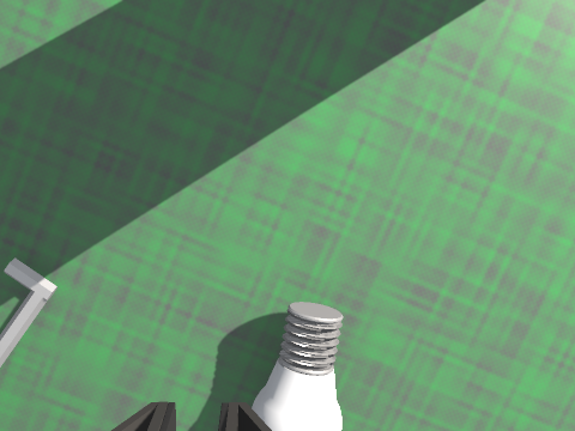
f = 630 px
How far off is the bulb located at (304, 374) from whoever took this picture (m)?
The bulb located at (304, 374) sits about 0.275 meters away.
what is distance of the hex key located at (18, 320) to the camera
Give it in m.
0.290 meters or so.
Could you estimate how far the surface at (560, 365) is from the camera (m)?
Maybe 0.316 meters.
Quick one: depth of the surface at (504, 71) (m)?
Its depth is about 0.295 meters.
Along the viewing direction, how far away is the surface at (424, 216) (m)?
It's 0.302 meters away.
Estimate depth: the surface at (224, 143). Give it in m.
I'd estimate 0.292 meters.
What's the length of the vector from the bulb located at (304, 374) to the surface at (422, 22) (m)?
My estimate is 0.167 meters.
Say the depth of the surface at (478, 54). Give it in m.
The depth is 0.293 meters.
